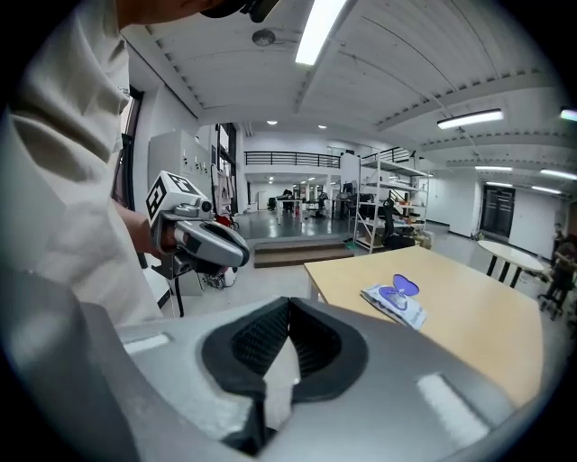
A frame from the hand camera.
What's the 3D distance the point at 323,288 to the point at 389,264 in meters?
0.47 m
Quick one: depth of the point at 348,161 in meters?
5.42 m
Camera distance of the point at 385,126 in meters?
2.27 m
What's the camera depth reading for the point at 193,217 in meters?
0.19 m
